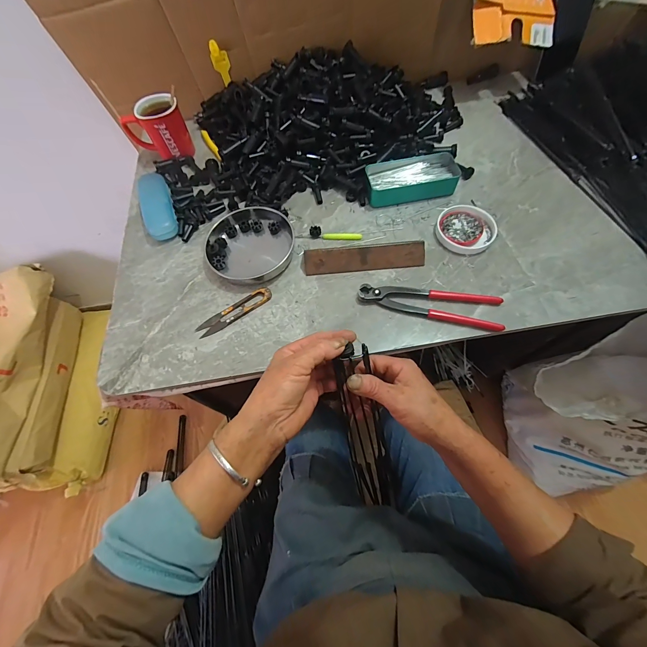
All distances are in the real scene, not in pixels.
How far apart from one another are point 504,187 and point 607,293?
24.4 cm

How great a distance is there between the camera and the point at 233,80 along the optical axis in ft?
2.12

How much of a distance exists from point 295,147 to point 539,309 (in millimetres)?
490

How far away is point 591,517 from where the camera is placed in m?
1.07

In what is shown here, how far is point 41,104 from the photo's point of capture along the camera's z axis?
118.6 cm

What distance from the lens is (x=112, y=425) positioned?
114.8 cm

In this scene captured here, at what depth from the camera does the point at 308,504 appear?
490 mm

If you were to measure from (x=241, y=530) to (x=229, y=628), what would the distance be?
7.89 inches

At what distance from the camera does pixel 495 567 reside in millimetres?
405

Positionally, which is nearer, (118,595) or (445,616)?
(118,595)

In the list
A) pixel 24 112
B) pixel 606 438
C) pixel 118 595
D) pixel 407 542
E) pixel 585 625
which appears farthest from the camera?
pixel 24 112

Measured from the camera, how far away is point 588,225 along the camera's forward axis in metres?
0.50

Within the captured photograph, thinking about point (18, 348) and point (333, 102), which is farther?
point (18, 348)

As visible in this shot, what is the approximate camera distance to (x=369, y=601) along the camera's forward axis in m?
0.26

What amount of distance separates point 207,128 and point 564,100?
72.2cm

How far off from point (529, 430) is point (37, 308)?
1595mm

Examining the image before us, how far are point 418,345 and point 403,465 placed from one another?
0.859 ft

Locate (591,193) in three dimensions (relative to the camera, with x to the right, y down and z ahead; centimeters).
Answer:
(47.0, -22.8, 53.3)

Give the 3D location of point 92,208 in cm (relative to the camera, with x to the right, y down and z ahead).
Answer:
(-108.8, -54.3, 143.2)

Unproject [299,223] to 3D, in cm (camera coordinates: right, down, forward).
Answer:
(-4.1, -17.3, 52.7)

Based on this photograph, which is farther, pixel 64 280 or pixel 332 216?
pixel 64 280

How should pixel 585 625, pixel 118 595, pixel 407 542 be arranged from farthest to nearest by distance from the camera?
pixel 407 542
pixel 585 625
pixel 118 595

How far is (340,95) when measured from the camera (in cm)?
55.2
